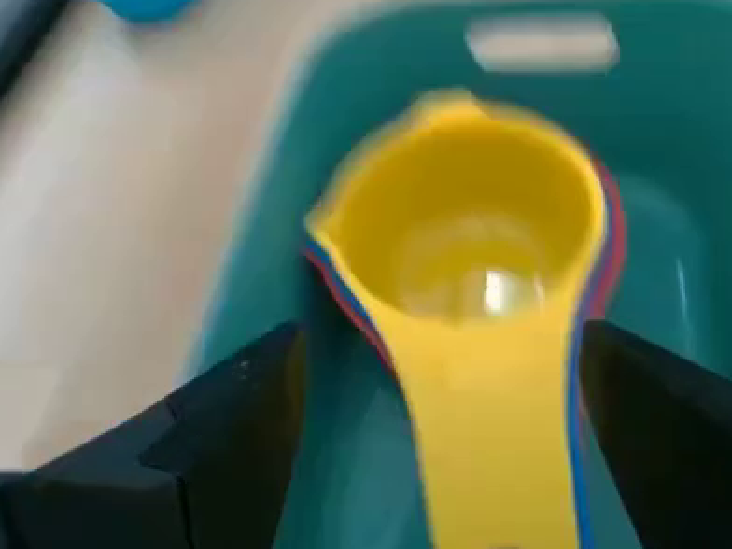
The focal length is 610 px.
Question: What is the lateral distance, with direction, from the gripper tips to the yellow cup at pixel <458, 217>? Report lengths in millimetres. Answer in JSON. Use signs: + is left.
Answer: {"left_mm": -14}

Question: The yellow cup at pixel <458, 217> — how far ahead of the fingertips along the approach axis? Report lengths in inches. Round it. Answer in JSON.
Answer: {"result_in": 4}

